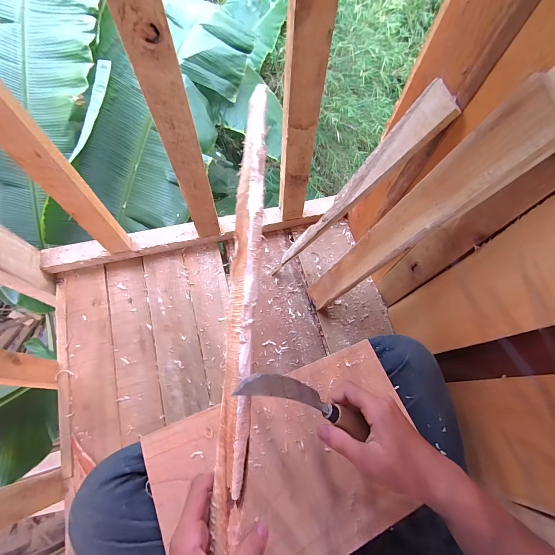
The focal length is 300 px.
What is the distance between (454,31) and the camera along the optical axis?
0.34 metres

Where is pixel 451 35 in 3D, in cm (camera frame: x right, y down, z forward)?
(20.6, -28.7, 35.0)

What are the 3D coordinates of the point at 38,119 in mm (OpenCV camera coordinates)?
(-915, -605, 1133)

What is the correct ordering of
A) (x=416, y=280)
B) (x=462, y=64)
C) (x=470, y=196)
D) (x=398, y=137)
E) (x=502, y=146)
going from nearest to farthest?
1. (x=502, y=146)
2. (x=470, y=196)
3. (x=462, y=64)
4. (x=398, y=137)
5. (x=416, y=280)

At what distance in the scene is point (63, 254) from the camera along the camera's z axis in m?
0.65

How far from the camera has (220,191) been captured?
197.9 cm

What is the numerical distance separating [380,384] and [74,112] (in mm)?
1359

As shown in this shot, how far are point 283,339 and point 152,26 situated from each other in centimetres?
55.3

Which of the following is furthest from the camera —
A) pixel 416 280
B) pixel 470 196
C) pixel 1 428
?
pixel 1 428

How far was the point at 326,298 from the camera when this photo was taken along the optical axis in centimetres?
61.1

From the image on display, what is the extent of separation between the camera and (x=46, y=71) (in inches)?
42.80

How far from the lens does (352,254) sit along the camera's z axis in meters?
0.52

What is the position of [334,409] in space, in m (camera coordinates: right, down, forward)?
(0.060, 0.137, 0.308)

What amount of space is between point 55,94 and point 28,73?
0.345 ft

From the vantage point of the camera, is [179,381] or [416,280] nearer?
[416,280]

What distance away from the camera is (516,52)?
0.29m

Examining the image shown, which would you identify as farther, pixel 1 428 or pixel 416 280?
pixel 1 428

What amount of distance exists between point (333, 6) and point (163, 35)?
0.658 ft

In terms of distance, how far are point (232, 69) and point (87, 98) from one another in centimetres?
59.3

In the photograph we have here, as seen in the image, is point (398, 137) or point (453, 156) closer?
point (453, 156)

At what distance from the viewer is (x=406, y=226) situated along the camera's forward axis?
39.8cm

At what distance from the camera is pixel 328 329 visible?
26.27 inches

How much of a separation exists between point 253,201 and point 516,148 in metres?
0.25
